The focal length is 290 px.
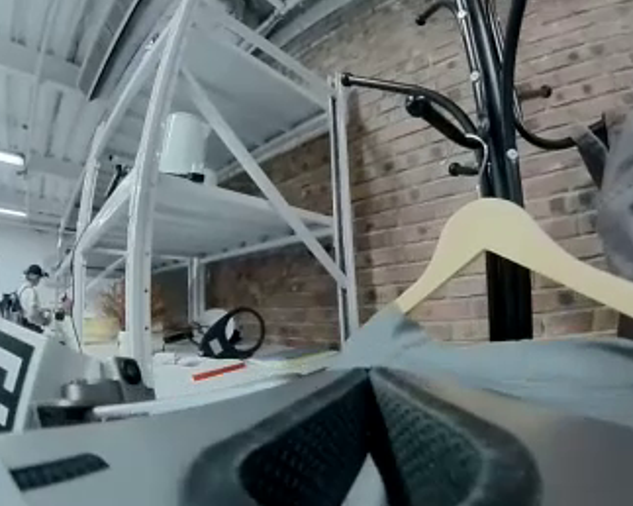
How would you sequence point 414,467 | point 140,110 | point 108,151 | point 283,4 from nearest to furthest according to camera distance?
1. point 414,467
2. point 140,110
3. point 283,4
4. point 108,151

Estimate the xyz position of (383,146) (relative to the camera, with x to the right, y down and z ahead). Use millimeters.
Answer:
(224, -369, 960)

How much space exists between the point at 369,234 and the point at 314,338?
1.449 feet

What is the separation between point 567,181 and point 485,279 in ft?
1.118

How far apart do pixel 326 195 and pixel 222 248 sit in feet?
1.871

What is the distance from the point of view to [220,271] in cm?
158.2

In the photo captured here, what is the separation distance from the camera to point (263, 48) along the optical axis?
2.515ft

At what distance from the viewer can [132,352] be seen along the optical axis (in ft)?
1.489

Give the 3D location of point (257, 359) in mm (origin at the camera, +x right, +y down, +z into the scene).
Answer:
(-170, 303, 833)

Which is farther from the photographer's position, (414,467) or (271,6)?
(271,6)

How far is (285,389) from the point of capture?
95 mm

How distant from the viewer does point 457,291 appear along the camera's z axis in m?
0.767

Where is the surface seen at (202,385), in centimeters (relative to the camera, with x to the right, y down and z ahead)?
(-25.1, 28.7, 62.0)

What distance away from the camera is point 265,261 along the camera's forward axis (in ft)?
4.363

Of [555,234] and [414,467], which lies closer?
[414,467]

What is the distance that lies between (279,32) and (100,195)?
143.9 cm

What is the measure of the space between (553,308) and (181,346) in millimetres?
1145

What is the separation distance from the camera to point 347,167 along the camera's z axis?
95.2 centimetres

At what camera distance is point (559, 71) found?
56.6cm

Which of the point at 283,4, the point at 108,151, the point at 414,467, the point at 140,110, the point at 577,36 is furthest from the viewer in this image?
the point at 108,151

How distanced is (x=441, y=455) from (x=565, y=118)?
891 millimetres

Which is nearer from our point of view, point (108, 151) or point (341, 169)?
point (341, 169)

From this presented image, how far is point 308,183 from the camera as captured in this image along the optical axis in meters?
1.184
